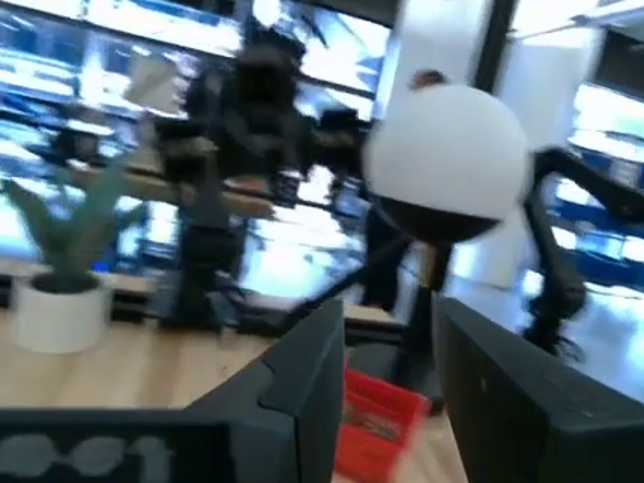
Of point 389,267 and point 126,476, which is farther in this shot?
point 389,267

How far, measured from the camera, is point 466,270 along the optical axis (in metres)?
4.120

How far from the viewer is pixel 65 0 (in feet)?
11.845

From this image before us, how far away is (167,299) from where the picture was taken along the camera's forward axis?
736mm

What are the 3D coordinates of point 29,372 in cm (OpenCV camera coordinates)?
(-31.5, 14.2, 54.1)

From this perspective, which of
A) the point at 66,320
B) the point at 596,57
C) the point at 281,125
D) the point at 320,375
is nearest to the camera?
the point at 320,375

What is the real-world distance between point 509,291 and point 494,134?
3896 mm

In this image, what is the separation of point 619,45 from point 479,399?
517.2 cm

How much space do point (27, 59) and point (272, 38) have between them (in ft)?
13.106

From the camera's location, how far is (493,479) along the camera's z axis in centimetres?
7.5

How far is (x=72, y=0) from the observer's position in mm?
3617

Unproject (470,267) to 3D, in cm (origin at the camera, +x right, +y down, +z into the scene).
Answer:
(128.2, 22.6, 412.1)

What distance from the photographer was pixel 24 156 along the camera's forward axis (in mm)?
3751

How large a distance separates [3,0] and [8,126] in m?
0.889

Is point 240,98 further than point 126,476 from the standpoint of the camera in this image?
Yes

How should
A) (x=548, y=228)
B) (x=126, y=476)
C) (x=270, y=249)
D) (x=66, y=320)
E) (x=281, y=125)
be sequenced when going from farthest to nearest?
(x=270, y=249) > (x=548, y=228) > (x=66, y=320) > (x=281, y=125) > (x=126, y=476)

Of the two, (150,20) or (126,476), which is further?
(150,20)

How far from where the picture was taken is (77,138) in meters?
3.323

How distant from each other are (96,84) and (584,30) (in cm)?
394.0

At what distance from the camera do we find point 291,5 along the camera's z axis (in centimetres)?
379.8

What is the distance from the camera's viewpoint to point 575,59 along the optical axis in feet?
13.048

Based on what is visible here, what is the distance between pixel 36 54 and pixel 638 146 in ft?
16.697

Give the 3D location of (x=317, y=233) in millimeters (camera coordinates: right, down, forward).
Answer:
(-28, -62, 3675)
